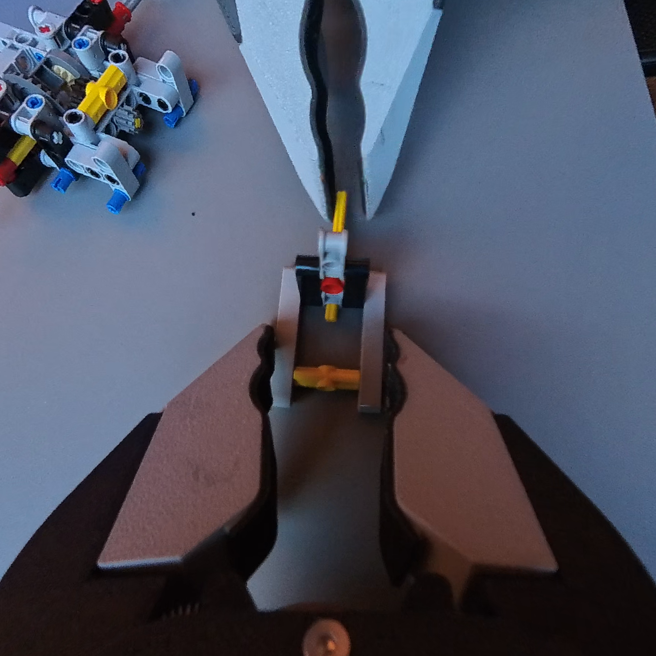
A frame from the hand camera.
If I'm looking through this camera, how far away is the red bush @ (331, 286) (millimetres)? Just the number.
139
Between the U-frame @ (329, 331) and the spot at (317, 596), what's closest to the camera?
spot at (317, 596)
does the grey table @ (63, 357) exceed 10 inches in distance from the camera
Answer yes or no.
No
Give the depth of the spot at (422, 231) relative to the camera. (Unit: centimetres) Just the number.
17.1
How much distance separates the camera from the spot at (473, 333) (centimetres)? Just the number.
15.6
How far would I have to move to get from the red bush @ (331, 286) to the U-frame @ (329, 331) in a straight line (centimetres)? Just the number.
2.3
